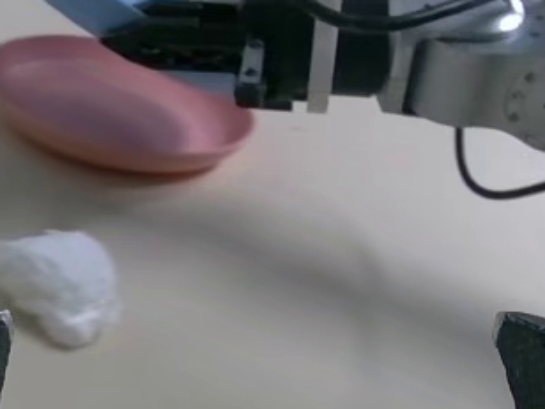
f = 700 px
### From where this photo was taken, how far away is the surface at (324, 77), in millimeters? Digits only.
360

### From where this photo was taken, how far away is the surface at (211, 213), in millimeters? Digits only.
413

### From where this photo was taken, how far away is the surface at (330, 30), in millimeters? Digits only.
347

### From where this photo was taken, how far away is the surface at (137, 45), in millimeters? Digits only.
371

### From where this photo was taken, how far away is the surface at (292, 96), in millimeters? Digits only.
370

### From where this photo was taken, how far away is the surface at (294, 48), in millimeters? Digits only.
355

